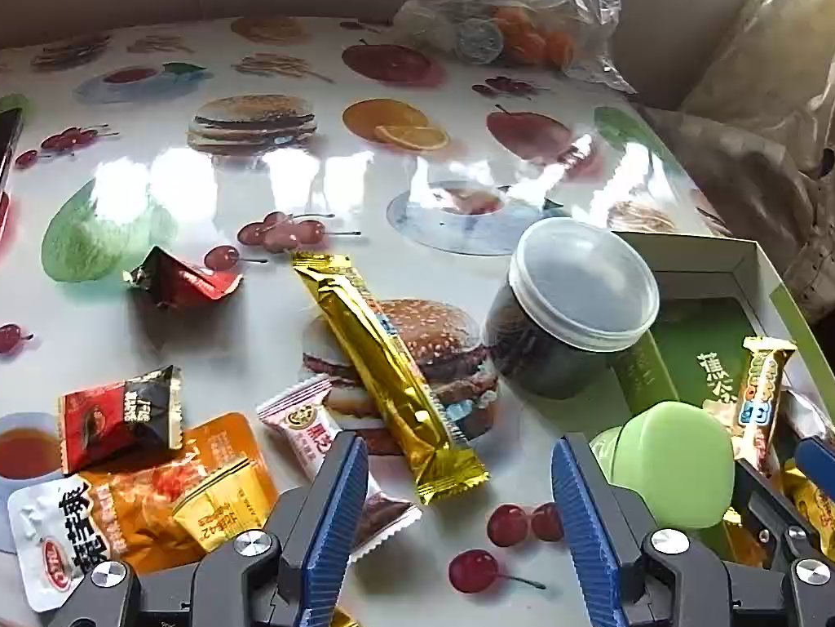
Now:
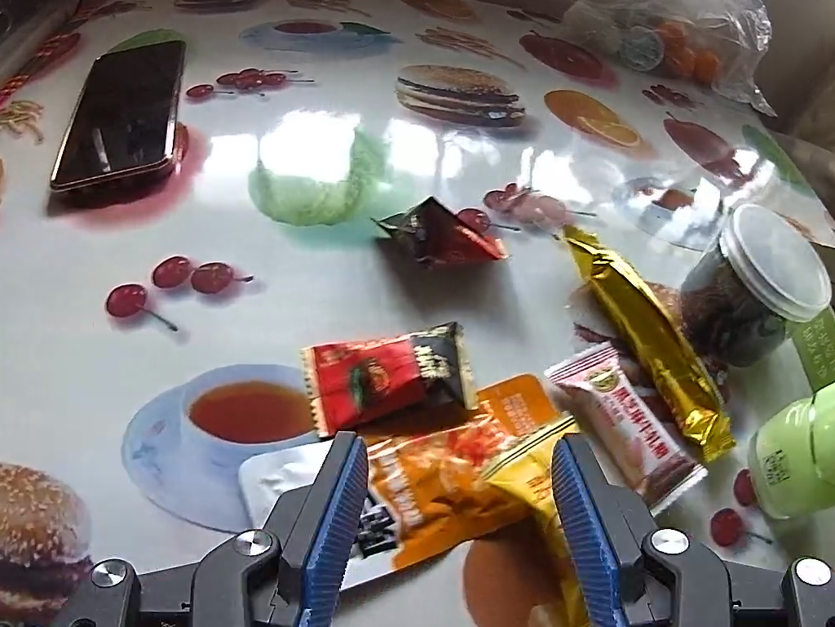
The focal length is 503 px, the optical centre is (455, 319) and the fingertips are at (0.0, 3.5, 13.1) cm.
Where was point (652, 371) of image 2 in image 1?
[378, 400]
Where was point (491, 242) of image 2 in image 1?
[214, 282]
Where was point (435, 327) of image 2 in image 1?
[148, 372]
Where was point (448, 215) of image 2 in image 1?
[171, 261]
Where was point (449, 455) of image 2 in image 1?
[152, 491]
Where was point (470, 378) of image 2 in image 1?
[177, 419]
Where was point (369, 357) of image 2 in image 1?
[96, 403]
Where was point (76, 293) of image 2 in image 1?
out of view
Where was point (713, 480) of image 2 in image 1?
[451, 519]
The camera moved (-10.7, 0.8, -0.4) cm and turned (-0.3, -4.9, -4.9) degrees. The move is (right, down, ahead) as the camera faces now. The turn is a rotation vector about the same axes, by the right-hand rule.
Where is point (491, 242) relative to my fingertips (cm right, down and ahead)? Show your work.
Match in image 1: (214, 282)
Lens distortion: too large to triangulate
Estimated depth ≈ 22.5 cm
Right of the camera = (x − centre x) × depth / focal length = (491 − 455) × 22.5 / 503 = 1.6 cm
Down from the camera = (y − centre y) × depth / focal length = (242 − 319) × 22.5 / 503 = -3.4 cm
From the fingertips = (right, down, depth) − fingertips = (1.6, -3.4, 22.5) − (0.0, 3.5, 13.1) = (1.6, -6.9, 9.4) cm
Between the fingers? no
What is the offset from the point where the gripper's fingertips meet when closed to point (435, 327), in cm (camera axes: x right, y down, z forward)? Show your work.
Match in image 1: (148, 372)
Lens distortion: too large to triangulate
Estimated depth ≈ 20.2 cm
Right of the camera = (x − centre x) × depth / focal length = (435 − 455) × 20.2 / 503 = -0.8 cm
Down from the camera = (y − centre y) × depth / focal length = (327 − 319) × 20.2 / 503 = 0.3 cm
From the fingertips = (right, down, depth) − fingertips = (-0.8, 0.3, 20.2) − (0.0, 3.5, 13.1) = (-0.8, -3.2, 7.1) cm
Between the fingers? no
